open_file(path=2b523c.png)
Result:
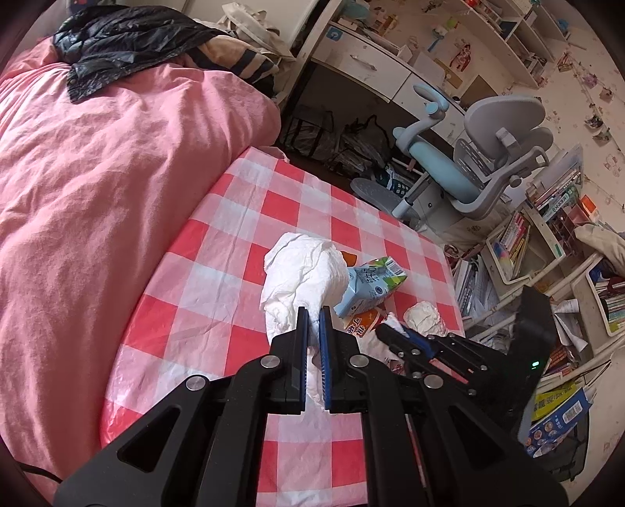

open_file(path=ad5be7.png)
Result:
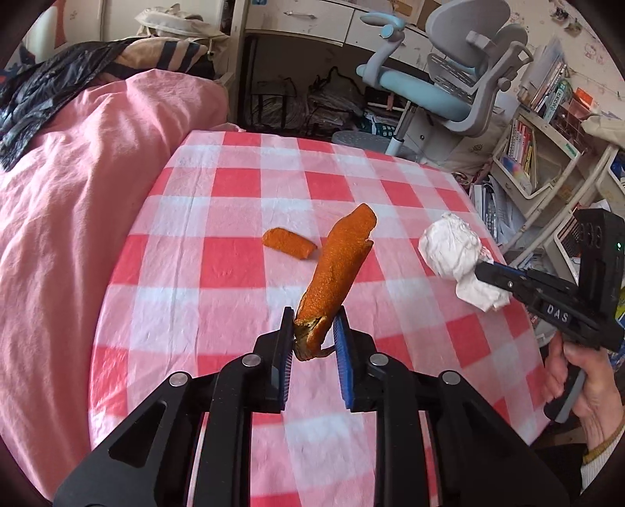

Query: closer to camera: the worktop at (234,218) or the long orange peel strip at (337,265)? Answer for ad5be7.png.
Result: The long orange peel strip
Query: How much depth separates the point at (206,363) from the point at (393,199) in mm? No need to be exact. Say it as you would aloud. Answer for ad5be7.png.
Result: One hundred sixty-four millimetres
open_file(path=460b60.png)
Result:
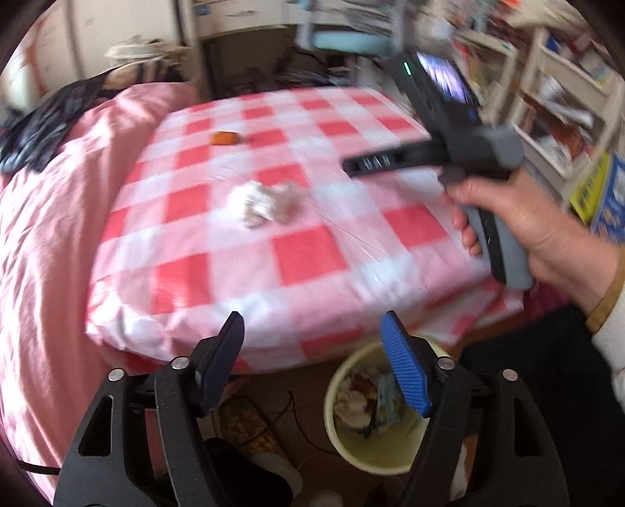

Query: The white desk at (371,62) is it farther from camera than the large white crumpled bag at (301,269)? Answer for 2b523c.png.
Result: Yes
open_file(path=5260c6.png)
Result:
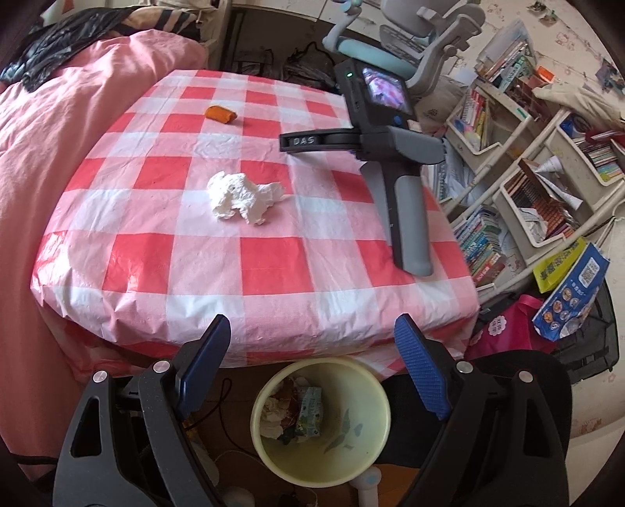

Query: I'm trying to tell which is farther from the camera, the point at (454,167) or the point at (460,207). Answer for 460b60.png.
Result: The point at (460,207)
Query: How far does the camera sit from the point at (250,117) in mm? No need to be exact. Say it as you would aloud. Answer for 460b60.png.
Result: Three hundred seventy-one millimetres
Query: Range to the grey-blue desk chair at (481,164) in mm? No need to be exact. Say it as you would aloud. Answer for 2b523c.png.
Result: Six hundred eighteen millimetres
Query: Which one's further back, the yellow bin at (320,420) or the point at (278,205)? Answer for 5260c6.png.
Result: The yellow bin at (320,420)
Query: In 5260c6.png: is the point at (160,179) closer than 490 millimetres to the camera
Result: Yes
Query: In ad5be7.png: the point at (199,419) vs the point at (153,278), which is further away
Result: The point at (153,278)
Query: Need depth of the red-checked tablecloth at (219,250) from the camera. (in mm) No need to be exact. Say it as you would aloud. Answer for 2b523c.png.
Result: Two hundred sixty millimetres
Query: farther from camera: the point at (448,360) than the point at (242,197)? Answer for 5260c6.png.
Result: No
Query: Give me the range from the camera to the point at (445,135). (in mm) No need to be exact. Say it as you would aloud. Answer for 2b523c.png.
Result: Nine hundred sixty-nine millimetres
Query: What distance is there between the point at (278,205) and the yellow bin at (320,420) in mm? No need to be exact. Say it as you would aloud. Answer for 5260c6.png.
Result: Four hundred ninety-one millimetres
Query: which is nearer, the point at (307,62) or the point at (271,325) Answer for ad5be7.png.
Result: The point at (271,325)
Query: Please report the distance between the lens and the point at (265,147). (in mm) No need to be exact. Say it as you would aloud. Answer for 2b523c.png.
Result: Four hundred eighty-nine millimetres
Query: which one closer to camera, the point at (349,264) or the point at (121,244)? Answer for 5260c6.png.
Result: The point at (121,244)
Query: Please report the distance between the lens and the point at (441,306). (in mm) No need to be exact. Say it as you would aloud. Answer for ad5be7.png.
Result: Two hundred twenty millimetres
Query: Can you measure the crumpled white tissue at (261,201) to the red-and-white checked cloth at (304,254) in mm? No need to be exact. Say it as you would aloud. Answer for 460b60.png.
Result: Sixty-four millimetres
